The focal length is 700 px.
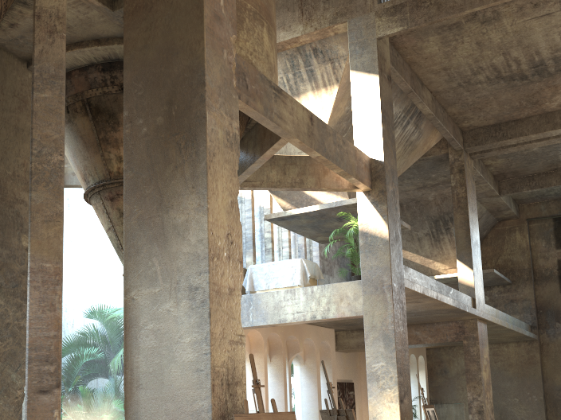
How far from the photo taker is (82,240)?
5553cm

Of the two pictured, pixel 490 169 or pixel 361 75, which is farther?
pixel 490 169

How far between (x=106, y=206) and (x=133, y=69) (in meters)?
3.09

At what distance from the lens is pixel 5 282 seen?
8924 millimetres

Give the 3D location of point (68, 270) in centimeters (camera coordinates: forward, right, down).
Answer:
(5431, -1646, 468)

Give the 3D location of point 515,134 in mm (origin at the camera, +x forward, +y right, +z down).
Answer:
(20077, 6585, -2104)

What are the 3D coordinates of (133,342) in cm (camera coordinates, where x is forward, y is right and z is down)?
(704, -150, 135)

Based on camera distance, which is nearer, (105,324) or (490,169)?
(490,169)

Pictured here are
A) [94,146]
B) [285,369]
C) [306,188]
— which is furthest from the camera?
[285,369]

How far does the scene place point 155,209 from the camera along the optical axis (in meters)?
7.27

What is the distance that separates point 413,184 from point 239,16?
568 inches

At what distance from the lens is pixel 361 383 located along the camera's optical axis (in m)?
22.7

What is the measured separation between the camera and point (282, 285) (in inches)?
607

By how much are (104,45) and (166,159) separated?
2900mm

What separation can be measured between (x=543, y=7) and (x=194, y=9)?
379 inches

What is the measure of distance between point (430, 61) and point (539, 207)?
45.3 feet

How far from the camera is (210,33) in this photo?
7570 mm

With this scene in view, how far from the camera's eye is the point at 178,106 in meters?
7.43

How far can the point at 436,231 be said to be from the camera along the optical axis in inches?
1028

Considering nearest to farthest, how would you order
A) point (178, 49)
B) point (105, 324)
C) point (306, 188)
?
1. point (178, 49)
2. point (306, 188)
3. point (105, 324)

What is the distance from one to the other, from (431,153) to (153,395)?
15.9 m

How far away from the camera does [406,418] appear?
12643 mm

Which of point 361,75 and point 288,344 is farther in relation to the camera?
point 288,344
